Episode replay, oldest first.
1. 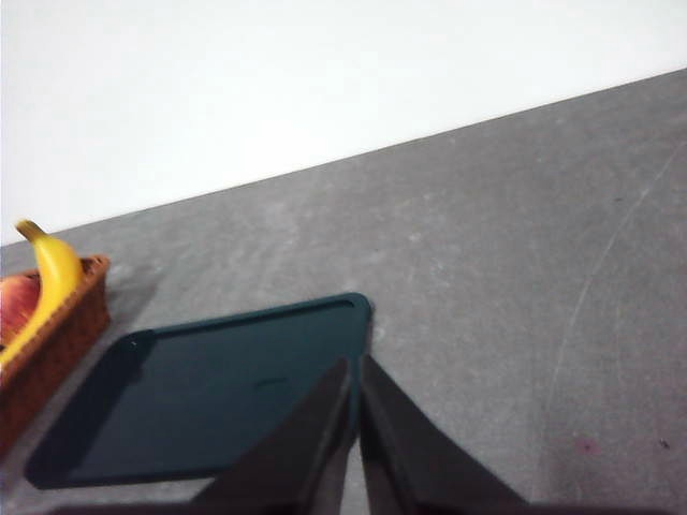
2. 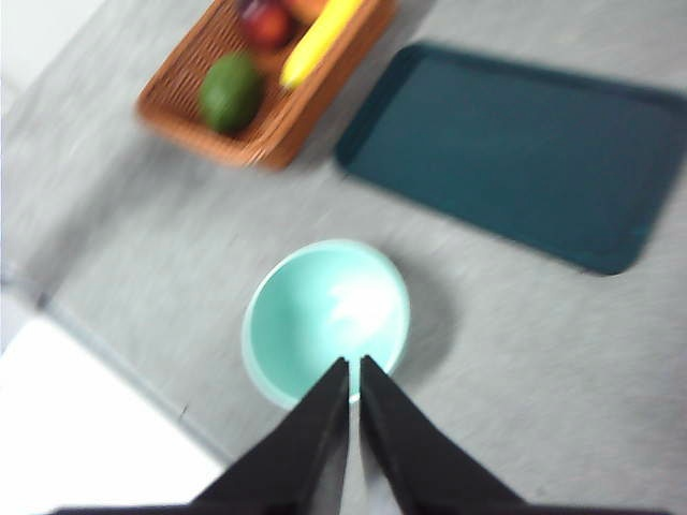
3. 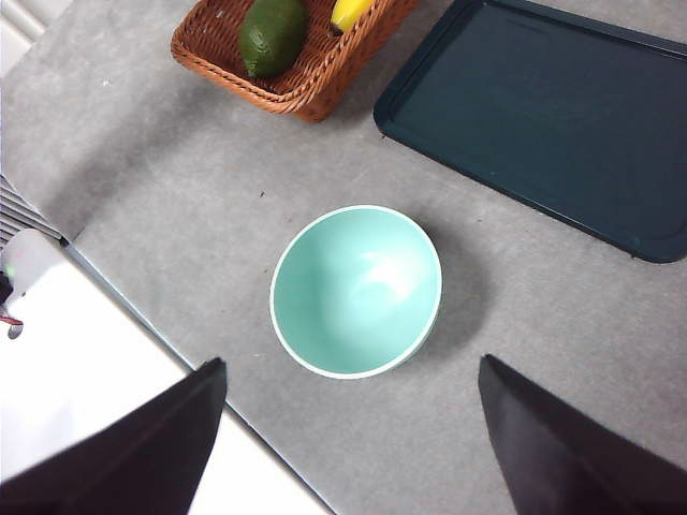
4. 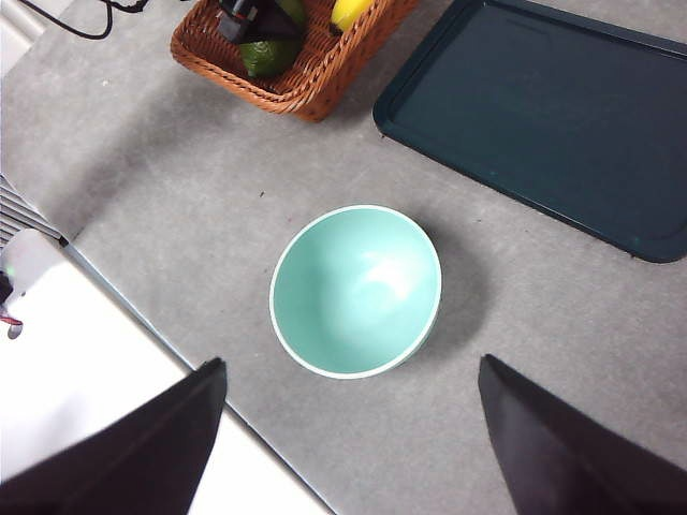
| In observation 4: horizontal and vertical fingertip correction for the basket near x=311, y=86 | left: 0.032 m, up: 0.059 m |
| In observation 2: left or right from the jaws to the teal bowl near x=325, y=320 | left |
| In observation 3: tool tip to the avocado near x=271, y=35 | 0.397 m |
